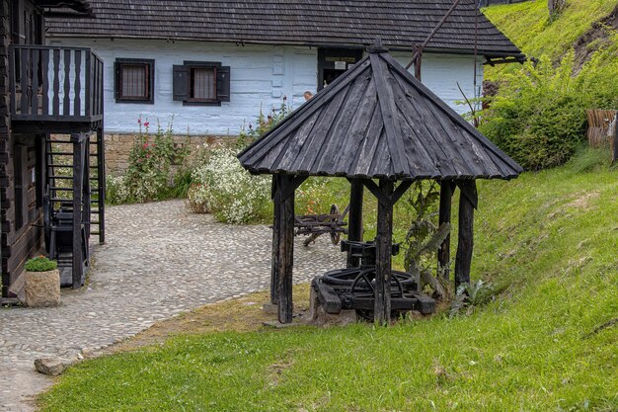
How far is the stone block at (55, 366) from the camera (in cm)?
822.7
